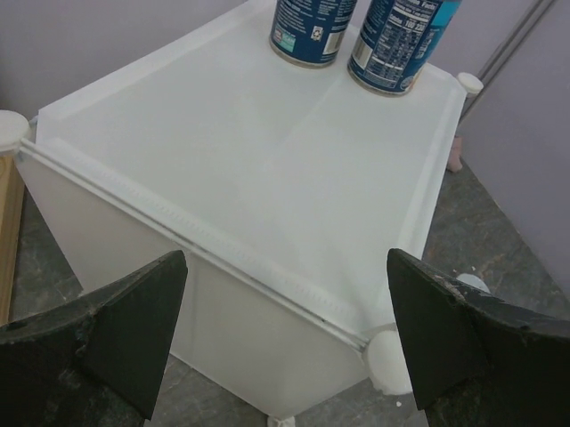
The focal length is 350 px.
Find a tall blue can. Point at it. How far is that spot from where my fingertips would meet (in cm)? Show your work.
Where the fingertips would meet: at (284, 257), depth ≈ 14.9 cm
Tall blue can: at (403, 30), depth ≈ 33.9 cm
Forward = object depth − fingertip depth = 33.9 − 14.9 = 19.0 cm
Right of the fingertips ≈ 11.3 cm
Down from the fingertips ≈ -19.9 cm
Distance = √(forward² + right² + down²) = √(19.0² + 11.3² + (-19.9)²) = 29.7 cm
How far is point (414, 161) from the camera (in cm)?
33.3
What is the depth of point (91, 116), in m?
0.264
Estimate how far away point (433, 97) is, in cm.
41.6
